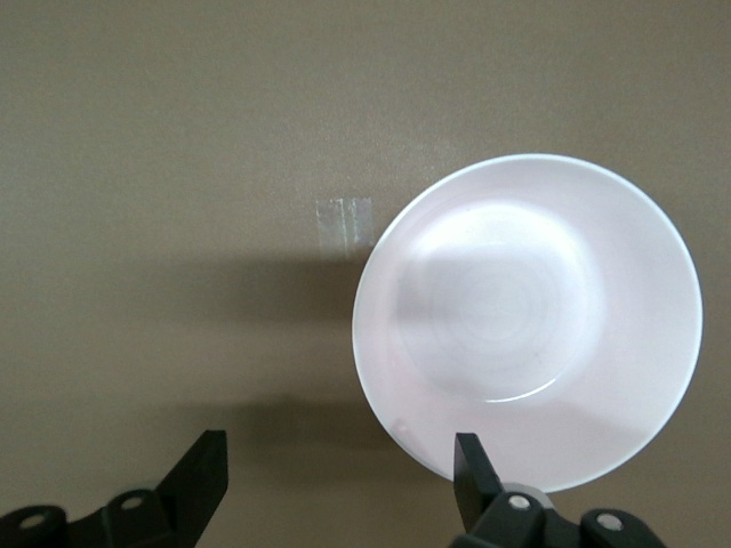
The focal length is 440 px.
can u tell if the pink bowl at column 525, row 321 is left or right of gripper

That's right.

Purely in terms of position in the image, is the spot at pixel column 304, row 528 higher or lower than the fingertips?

The spot at pixel column 304, row 528 is lower in the image.

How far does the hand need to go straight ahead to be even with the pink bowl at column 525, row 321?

I'd say 1.1 in.

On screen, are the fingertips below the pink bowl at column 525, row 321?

Yes.

